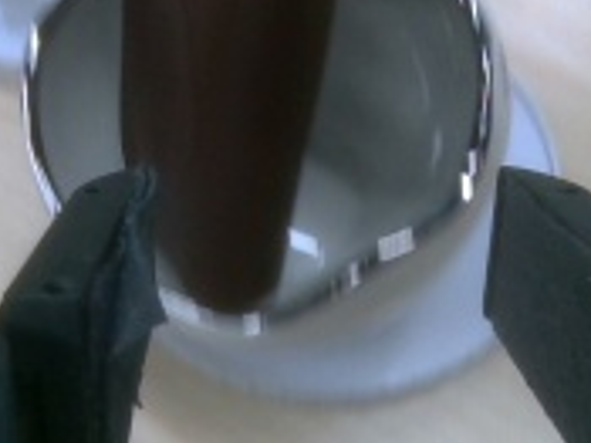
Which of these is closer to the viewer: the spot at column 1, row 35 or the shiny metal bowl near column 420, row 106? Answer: The shiny metal bowl near column 420, row 106.
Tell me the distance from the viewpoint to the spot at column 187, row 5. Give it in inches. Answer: 6.0in.
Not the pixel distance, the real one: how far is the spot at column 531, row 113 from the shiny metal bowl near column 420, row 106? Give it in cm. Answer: 10.8cm.
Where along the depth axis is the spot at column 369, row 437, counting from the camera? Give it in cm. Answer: 24.0cm.
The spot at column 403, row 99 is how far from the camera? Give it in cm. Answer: 20.1cm.
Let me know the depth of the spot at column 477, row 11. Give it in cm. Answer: 17.7cm.
